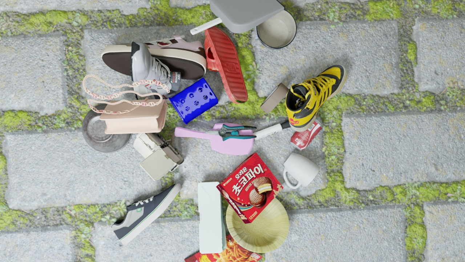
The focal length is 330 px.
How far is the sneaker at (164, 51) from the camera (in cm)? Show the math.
Opposite edges: (101, 53), (206, 60)
Real span across the view ≈ 29.9 cm
Span in pixels = √((206 - 101)² + (60 - 53)²) = 105 px
Depth = focal length · real span / span in pixels = 330 · 29.9 / 105 = 94.0 cm
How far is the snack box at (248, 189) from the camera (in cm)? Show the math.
Opposite edges: (230, 206), (271, 171)
Real span across the view ≈ 15.3 cm
Span in pixels = √((271 - 230)² + (206 - 171)²) = 54 px
Depth = focal length · real span / span in pixels = 330 · 15.3 / 54 = 93.5 cm
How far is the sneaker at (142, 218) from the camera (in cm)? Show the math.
Opposite edges: (117, 237), (179, 183)
Real span across the view ≈ 23.4 cm
Span in pixels = √((179 - 117)² + (237 - 183)²) = 82 px
Depth = focal length · real span / span in pixels = 330 · 23.4 / 82 = 94.2 cm
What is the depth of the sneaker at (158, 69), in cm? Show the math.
Opposite edges: (142, 43), (142, 94)
Real span across the view ≈ 13.6 cm
Span in pixels = 94 - 43 = 51 px
Depth = focal length · real span / span in pixels = 330 · 13.6 / 51 = 88.0 cm
